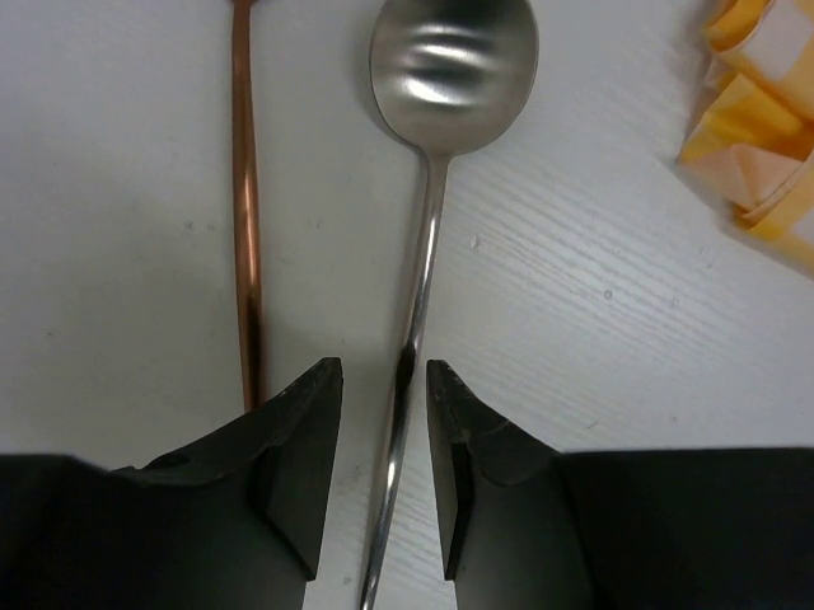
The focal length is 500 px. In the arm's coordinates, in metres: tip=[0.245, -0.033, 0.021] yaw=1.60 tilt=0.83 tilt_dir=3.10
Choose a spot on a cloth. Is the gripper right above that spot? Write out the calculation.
Cloth: pixel (751, 146)
Spot straight below the gripper: (389, 359)
Error right in the picture ≈ 0.107 m
Error up in the picture ≈ 0.065 m
Picture right, in the arm's axes = (cos(yaw), sin(yaw)) = (cos(1.60), sin(1.60)) = (-0.029, 1.000)
Picture up, in the arm's axes = (-sin(yaw), cos(yaw)) = (-1.000, -0.029)
Move = error right × picture right + error up × picture up = 0.107 × (-0.029, 1.000) + 0.065 × (-1.000, -0.029) = (-0.068, 0.105) m
Goal = tip + move = (0.245, -0.033) + (-0.068, 0.105) = (0.177, 0.072) m
Distance to move = √((-0.068)² + 0.105²) = 0.125 m
Lined up (within 0.02 m)? 0.125 ≥ 0.02, so no
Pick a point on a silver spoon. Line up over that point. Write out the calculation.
Silver spoon: pixel (453, 62)
Spot straight below the gripper: (389, 359)
Error right in the picture ≈ 0.017 m
Error up in the picture ≈ 0.085 m
Picture right, in the arm's axes = (cos(yaw), sin(yaw)) = (cos(1.60), sin(1.60)) = (-0.029, 1.000)
Picture up, in the arm's axes = (-sin(yaw), cos(yaw)) = (-1.000, -0.029)
Move = error right × picture right + error up × picture up = 0.017 × (-0.029, 1.000) + 0.085 × (-1.000, -0.029) = (-0.085, 0.015) m
Goal = tip + move = (0.245, -0.033) + (-0.085, 0.015) = (0.160, -0.018) m
Distance to move = √((-0.085)² + 0.015²) = 0.086 m
Lined up before moving (within 0.02 m)? 0.086 ≥ 0.02, so no
